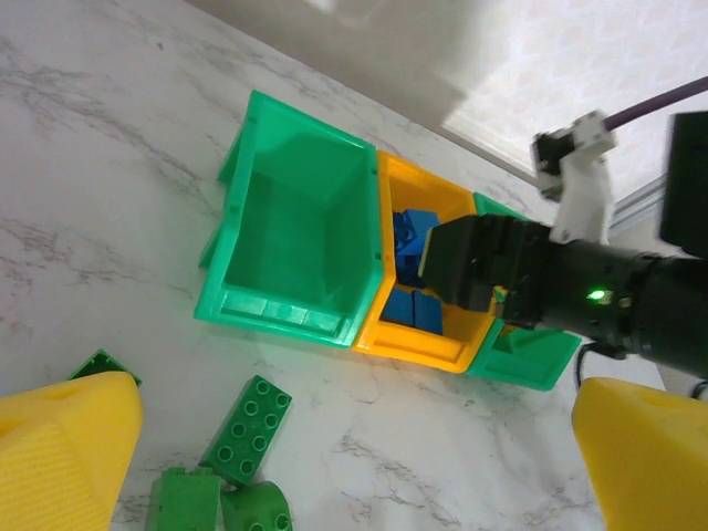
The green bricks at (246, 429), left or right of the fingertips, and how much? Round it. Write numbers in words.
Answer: Seven centimetres left
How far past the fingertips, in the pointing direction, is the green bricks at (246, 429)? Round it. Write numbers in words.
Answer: Twelve centimetres
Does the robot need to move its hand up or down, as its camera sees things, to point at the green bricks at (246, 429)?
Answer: Down
